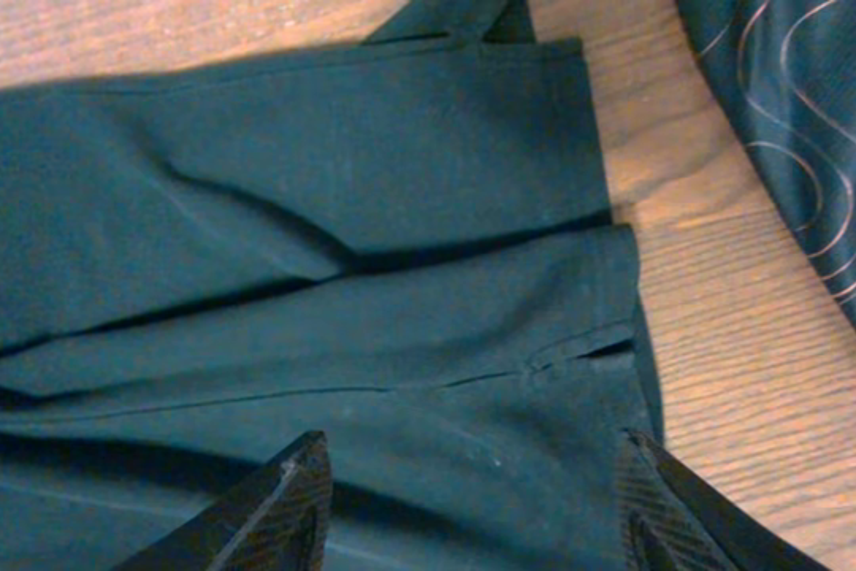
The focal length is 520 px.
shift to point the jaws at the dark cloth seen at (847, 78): Right: 5.6 inches; up: 2.4 inches.
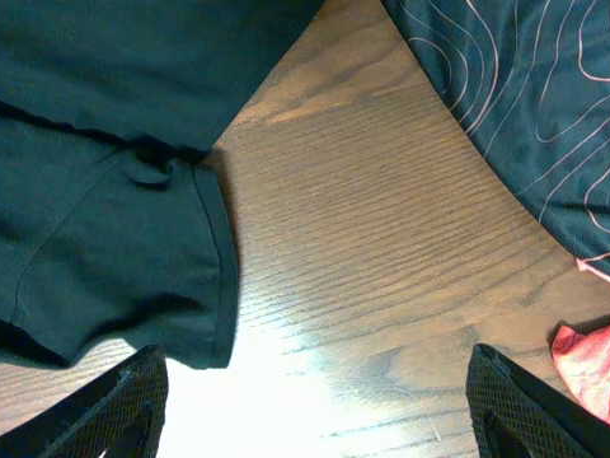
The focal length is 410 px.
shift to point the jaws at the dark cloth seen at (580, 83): Right: 7.0 inches; up: 1.8 inches.
